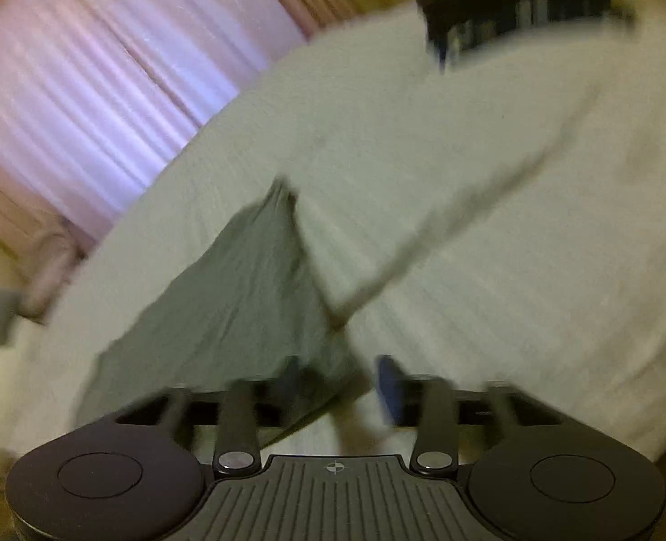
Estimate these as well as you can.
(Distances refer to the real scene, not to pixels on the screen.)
As the crow flies, the spot at pixel column 90, row 65 to the spot at pixel column 91, row 144 is 46 centimetres.
Compared with the spot at pixel column 563, row 450, the spot at pixel column 235, row 55 is farther from the lens by 143 centimetres.
For the spot at pixel column 91, row 144 versus the spot at pixel column 75, row 443, the deeper object is the spot at pixel column 91, row 144.
The camera's distance to the spot at pixel column 239, row 35 comes out to 142 centimetres.
The estimated distance from the spot at pixel column 75, row 443 to the spot at pixel column 563, row 450 is 11 centimetres.
The camera sees the spot at pixel column 123, row 92 at a depth of 135 centimetres.
